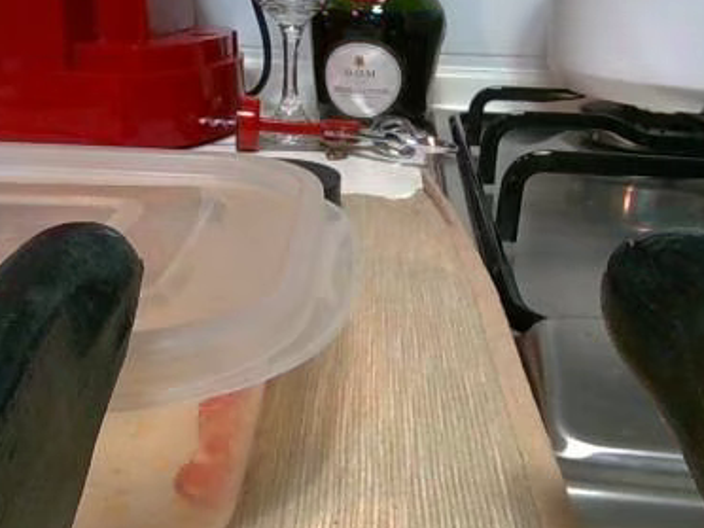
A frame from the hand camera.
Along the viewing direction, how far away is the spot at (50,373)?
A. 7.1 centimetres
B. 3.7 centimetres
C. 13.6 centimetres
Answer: A
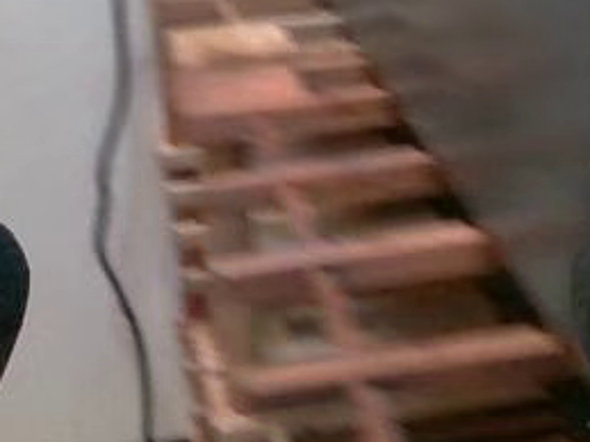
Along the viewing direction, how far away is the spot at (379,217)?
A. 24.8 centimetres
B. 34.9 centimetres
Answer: B
